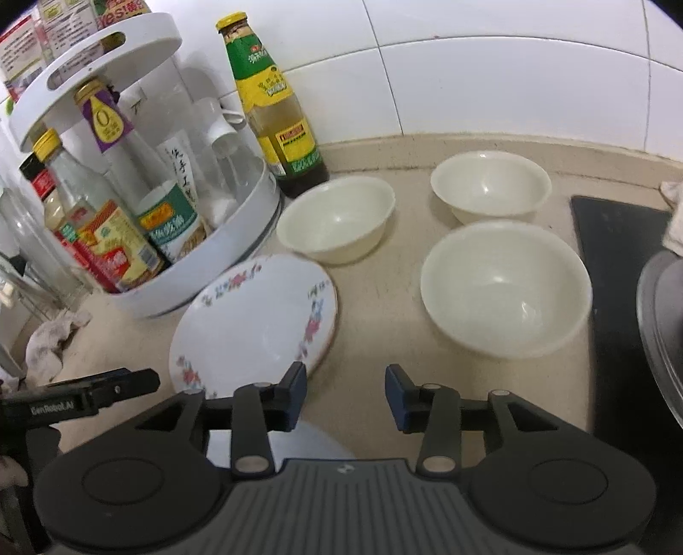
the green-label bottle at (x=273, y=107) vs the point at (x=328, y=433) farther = The green-label bottle at (x=273, y=107)
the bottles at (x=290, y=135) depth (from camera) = 14 inches
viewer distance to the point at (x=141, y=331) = 14 inches
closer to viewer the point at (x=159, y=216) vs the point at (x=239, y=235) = The point at (x=159, y=216)
